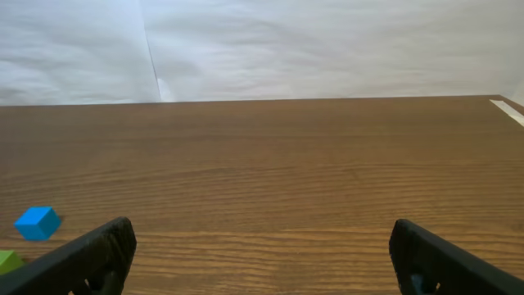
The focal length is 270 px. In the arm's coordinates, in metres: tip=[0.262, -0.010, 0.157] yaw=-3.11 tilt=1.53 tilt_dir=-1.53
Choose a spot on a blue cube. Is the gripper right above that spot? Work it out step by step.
Blue cube: at (37, 224)
Going straight down, the gripper lands: below the picture
Gap right in the picture ~ -0.256 m
Gap up in the picture ~ 0.135 m
Picture right, in the arm's axes = (cos(yaw), sin(yaw)) = (cos(-3.11), sin(-3.11)) = (-1.000, -0.032)
Picture up, in the arm's axes = (-sin(yaw), cos(yaw)) = (0.032, -1.000)
Move = gap right * picture right + gap up * picture up = -0.256 * (-1.000, -0.032) + 0.135 * (0.032, -1.000) = (0.260, -0.127) m
Target = tip + move = (0.262, -0.010) + (0.260, -0.127) = (0.522, -0.137) m
Distance to move = sqrt(0.260**2 + (-0.127)**2) = 0.289 m
Lined up (within 0.02 m)? 0.289 >= 0.02, so no
